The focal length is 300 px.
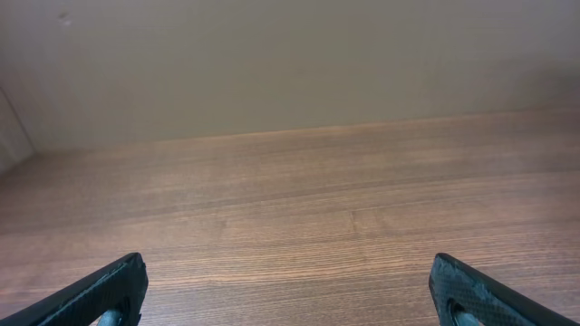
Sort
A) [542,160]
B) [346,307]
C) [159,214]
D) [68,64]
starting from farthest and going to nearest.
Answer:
[68,64], [542,160], [159,214], [346,307]

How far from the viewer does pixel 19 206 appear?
454 mm

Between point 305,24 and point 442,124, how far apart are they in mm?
333

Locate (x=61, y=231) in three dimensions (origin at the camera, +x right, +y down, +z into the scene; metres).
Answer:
(-0.309, 0.091, 0.393)

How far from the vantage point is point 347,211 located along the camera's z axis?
0.382 metres

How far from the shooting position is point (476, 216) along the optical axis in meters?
0.353

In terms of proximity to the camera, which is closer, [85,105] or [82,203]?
[82,203]

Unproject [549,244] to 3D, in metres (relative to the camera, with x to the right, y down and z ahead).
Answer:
(0.274, 0.086, 0.308)

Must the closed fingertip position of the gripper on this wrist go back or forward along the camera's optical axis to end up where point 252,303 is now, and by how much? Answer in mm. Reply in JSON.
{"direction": "forward", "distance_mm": 181}

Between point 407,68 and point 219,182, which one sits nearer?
point 219,182

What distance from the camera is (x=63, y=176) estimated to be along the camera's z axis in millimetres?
532

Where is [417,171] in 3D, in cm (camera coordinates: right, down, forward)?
(19.5, 1.2, 45.0)

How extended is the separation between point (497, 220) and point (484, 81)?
36.3cm

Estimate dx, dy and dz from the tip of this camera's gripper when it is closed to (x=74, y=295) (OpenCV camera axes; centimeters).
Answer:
(-4.8, -0.4, -2.9)

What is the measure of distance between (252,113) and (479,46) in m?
0.455

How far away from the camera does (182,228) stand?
380mm

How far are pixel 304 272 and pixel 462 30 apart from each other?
52.0 cm

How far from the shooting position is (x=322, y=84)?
578 mm

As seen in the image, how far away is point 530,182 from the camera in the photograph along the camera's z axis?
40.3 cm

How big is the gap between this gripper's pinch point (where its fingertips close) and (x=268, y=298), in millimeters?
209

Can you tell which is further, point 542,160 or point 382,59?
point 382,59

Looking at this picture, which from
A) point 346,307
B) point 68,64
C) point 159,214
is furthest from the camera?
point 68,64

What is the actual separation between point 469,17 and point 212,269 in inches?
23.29

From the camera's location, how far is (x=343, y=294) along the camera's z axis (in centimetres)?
27.8

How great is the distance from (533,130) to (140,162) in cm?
73.1

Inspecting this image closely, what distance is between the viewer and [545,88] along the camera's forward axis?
0.595 m

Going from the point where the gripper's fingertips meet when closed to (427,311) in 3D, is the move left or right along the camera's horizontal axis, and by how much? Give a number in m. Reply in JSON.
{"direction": "right", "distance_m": 0.122}
